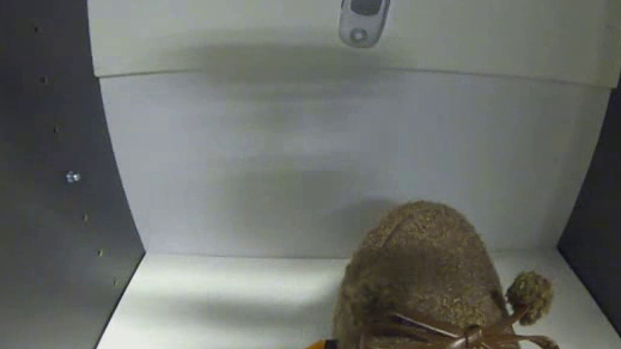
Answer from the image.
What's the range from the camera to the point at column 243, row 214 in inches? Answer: Depth: 10.3 in.
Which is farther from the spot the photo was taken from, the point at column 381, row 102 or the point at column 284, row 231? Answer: The farther one is the point at column 284, row 231.
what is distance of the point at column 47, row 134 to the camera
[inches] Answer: It's about 6.8 in away.
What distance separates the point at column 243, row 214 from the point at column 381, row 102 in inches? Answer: They're about 4.9 in apart.
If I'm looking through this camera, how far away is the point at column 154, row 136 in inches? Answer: About 9.3 in from the camera.
